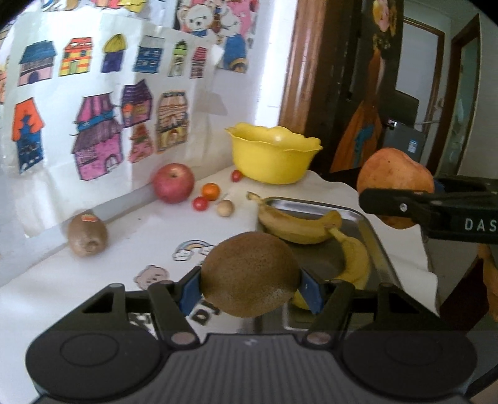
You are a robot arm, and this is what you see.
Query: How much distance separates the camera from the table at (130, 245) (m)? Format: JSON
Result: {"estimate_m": 0.266}
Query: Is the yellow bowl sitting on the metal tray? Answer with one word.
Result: No
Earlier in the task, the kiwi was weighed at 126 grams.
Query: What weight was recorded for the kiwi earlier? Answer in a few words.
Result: 126 grams
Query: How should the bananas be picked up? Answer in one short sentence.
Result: Grip them gently around the middle so they don't bruise.
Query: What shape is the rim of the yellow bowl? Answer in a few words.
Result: Round with wavy edges
